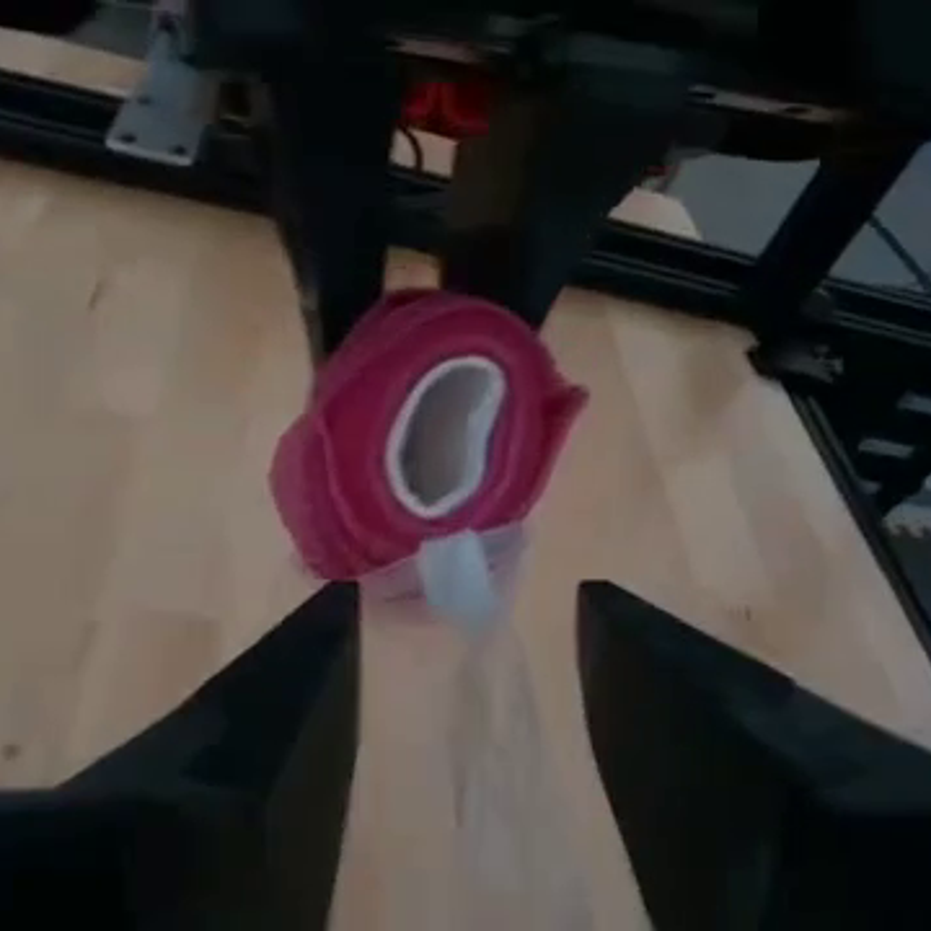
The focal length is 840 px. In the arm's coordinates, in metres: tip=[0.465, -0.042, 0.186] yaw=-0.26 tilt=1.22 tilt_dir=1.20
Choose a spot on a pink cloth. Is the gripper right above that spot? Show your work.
Pink cloth: pixel (422, 327)
Going straight down, the gripper lands: below the image
Gap right in the image ≈ -0.011 m
Gap up in the image ≈ 0.040 m
Image right, in the arm's axes = (cos(yaw), sin(yaw)) = (cos(-0.26), sin(-0.26)) = (0.966, -0.257)
Image up, in the arm's axes = (-sin(yaw), cos(yaw)) = (0.257, 0.966)
Move = gap right * image right + gap up * image up = -0.011 * (0.966, -0.257) + 0.040 * (0.257, 0.966) = (0.000, 0.041) m
Target = tip + move = (0.465, -0.042) + (0.000, 0.041) = (0.465, -0.001) m
Length of the move = sqrt(0.000^2 + 0.041^2) = 0.041 m
Lined up (within 0.02 m)? 0.041 >= 0.02, so no
